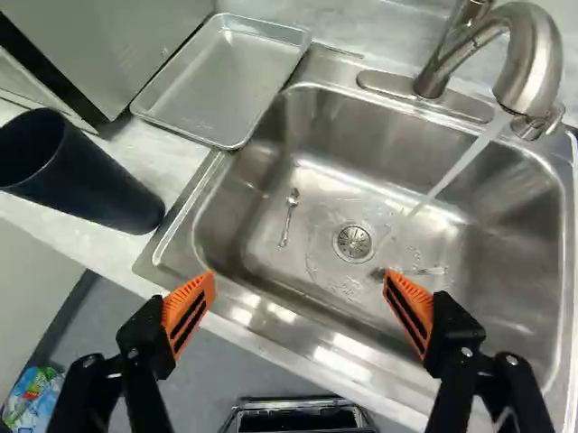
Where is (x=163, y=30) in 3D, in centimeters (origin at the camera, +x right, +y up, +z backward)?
(-24.5, 35.8, -38.1)

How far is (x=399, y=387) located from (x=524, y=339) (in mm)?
231

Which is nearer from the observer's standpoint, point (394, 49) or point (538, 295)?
point (538, 295)

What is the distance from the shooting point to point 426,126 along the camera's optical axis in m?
0.41

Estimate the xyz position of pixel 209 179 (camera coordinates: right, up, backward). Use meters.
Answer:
(-0.149, 0.078, -0.363)

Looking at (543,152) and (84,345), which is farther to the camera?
(84,345)

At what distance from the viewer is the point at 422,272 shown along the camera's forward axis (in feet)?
1.68

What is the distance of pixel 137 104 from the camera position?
1.270 ft

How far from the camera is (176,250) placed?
12.82 inches

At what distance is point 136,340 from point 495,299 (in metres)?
0.55

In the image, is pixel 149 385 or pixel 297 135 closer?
pixel 149 385

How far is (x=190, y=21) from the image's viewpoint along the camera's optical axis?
42.1 cm

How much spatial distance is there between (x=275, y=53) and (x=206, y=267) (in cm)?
46.7

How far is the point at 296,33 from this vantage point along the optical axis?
1.472 feet

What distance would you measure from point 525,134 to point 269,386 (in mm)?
1201

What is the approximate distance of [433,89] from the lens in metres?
0.38

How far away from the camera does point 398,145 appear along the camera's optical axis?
0.47m
